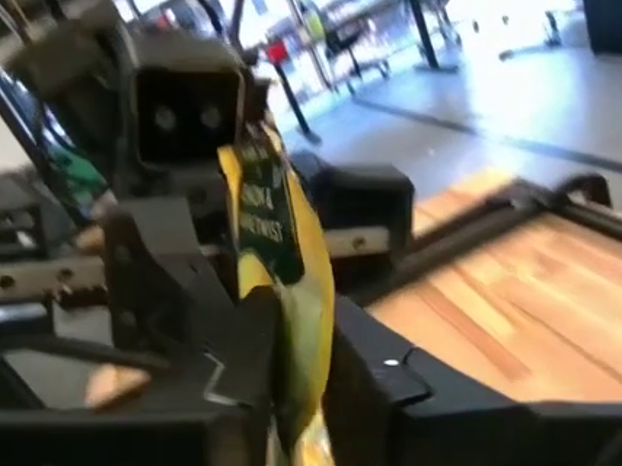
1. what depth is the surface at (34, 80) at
0.206 m.
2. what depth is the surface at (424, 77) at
4.589 m.
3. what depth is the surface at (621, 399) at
0.417 m.
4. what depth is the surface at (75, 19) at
0.206 m.
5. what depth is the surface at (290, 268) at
0.093 m.
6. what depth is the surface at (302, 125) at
4.691 m.
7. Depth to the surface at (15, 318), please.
0.168 m.
